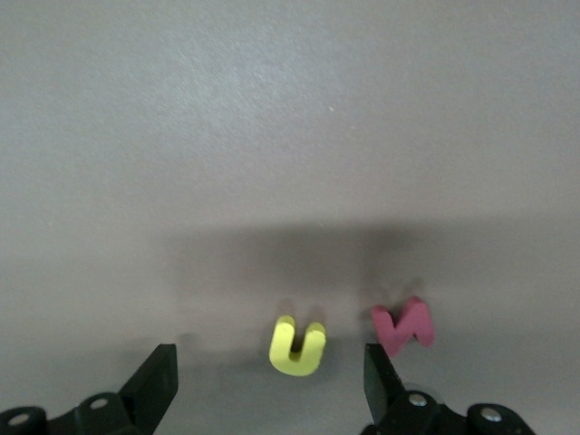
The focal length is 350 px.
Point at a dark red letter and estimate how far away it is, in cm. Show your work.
Location: (404, 326)
Edge pixels: (376, 333), (431, 319)
Size in the image = √((431 - 376)² + (333 - 319)²) = 57 px
Physical size ≈ 2.5 cm
Depth = focal length × physical size / size in the image = 350 × 2.5 / 57 = 15.4 cm
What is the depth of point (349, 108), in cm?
14.9
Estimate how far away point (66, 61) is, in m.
0.148
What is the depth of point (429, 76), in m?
0.147
